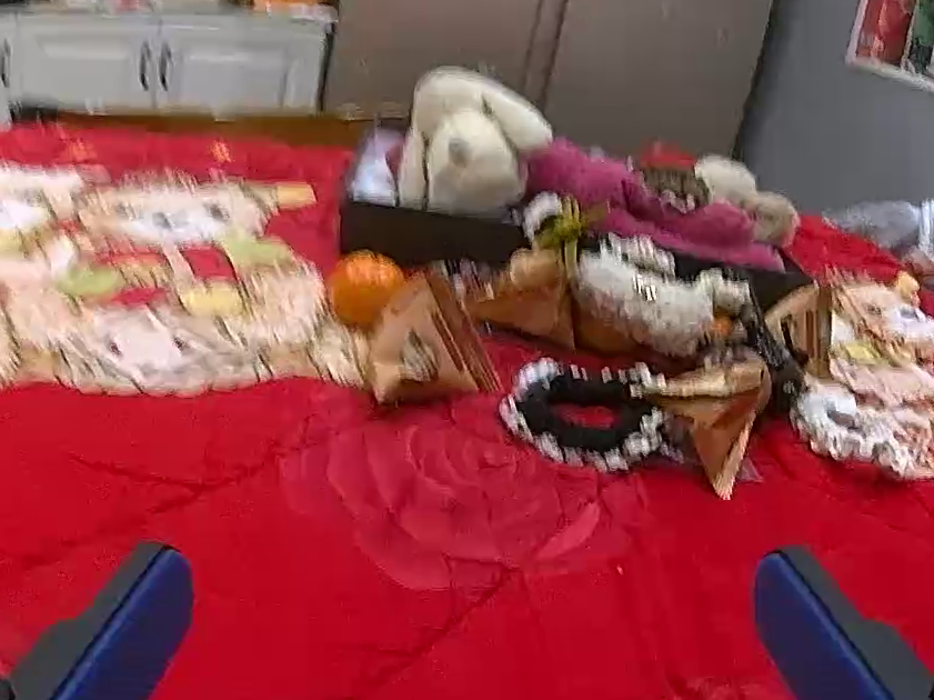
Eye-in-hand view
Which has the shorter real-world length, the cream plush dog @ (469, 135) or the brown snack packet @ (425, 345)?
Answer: The brown snack packet.
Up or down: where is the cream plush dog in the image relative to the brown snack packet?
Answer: Up.
